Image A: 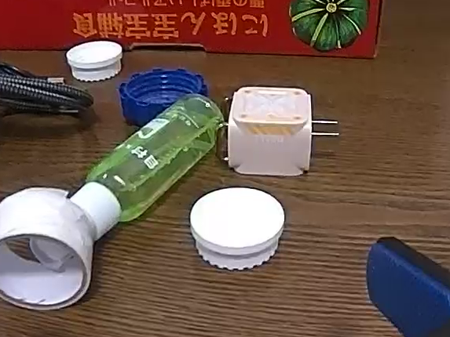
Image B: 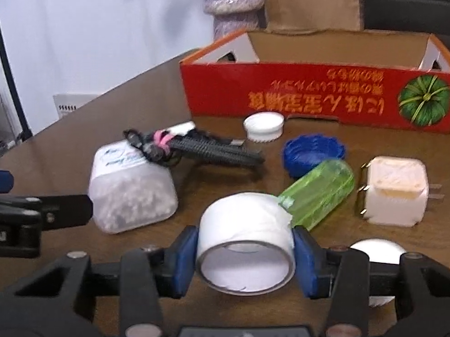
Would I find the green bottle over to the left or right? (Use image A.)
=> left
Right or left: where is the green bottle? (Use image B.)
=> right
